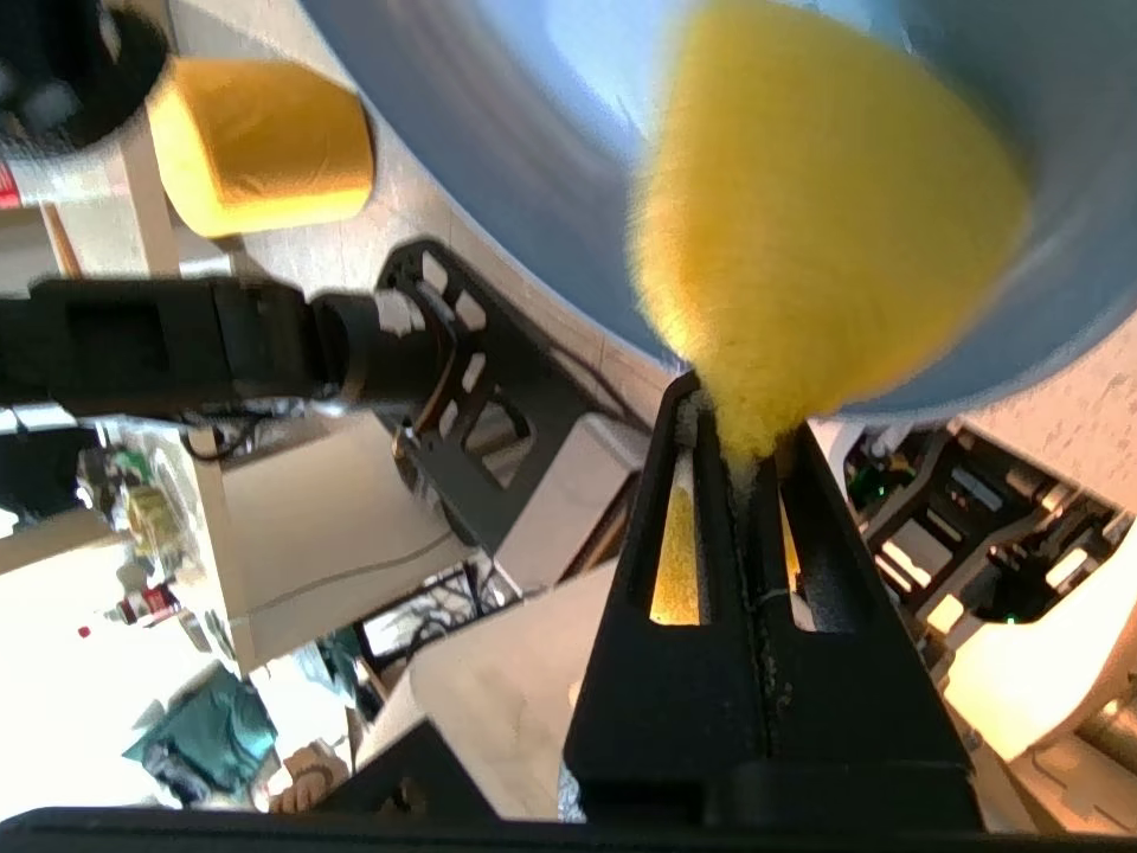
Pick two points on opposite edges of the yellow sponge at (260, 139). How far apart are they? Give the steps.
Actual size ≈ 39.5 cm
Opposite edges: (249, 61), (273, 227)
Size in pixels = √((273 - 249)² + (227 - 61)²) = 168 px
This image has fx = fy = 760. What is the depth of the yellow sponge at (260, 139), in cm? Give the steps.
Depth = focal length × actual size / size in pixels = 760 × 39.5 / 168 = 178.7 cm
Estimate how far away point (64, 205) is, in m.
1.17
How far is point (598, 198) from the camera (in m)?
0.20
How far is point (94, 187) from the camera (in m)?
1.04
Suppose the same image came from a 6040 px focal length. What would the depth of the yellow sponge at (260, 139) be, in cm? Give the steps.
Depth = focal length × actual size / size in pixels = 6040 × 39.5 / 168 = 1420.1 cm
